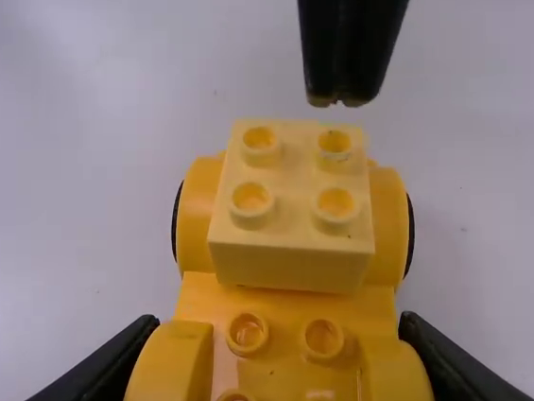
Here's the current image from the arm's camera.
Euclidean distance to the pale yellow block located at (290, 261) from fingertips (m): 0.03
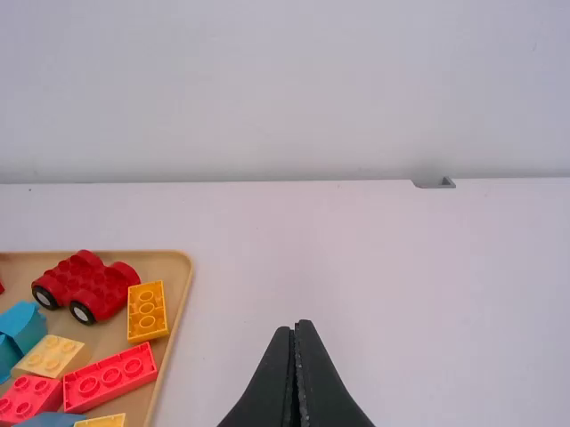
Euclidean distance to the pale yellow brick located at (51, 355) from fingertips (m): 0.27
